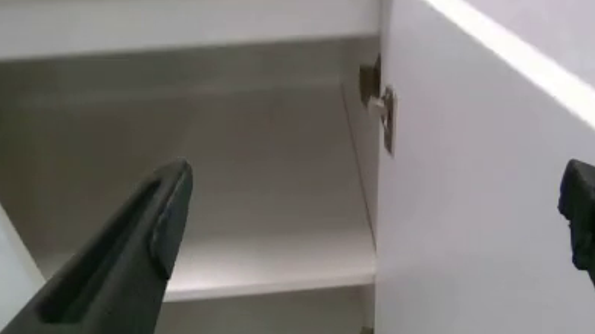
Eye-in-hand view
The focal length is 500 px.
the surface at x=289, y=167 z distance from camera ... 0.727 metres
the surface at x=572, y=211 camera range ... 0.112 metres
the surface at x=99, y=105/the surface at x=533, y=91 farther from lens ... the surface at x=99, y=105
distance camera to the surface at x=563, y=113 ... 0.188 metres
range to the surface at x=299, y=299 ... 0.835 metres
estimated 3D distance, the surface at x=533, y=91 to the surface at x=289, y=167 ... 0.534 metres
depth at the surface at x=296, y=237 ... 0.614 metres
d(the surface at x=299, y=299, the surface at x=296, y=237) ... 0.261 metres
